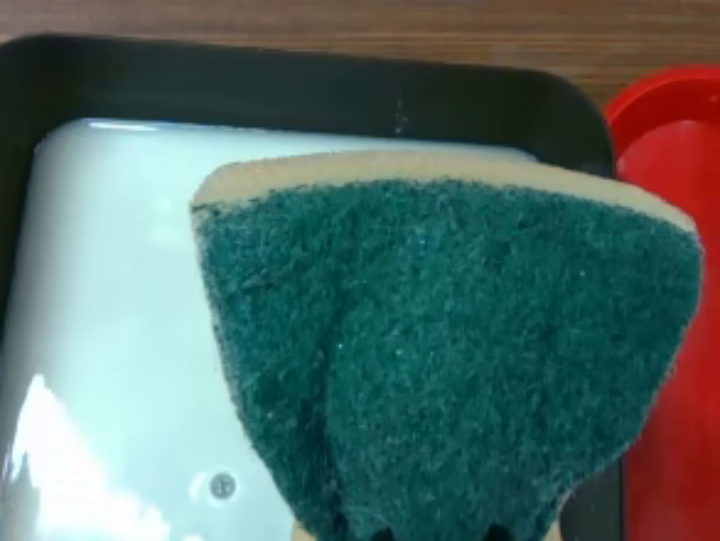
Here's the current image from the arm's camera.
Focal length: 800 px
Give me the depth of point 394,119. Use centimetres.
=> 25.9 cm
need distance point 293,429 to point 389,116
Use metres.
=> 0.183 m
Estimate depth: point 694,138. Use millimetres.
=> 272 mm
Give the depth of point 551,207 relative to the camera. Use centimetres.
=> 8.5 cm
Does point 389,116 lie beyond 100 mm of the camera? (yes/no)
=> yes
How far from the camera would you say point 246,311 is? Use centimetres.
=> 8.5 cm
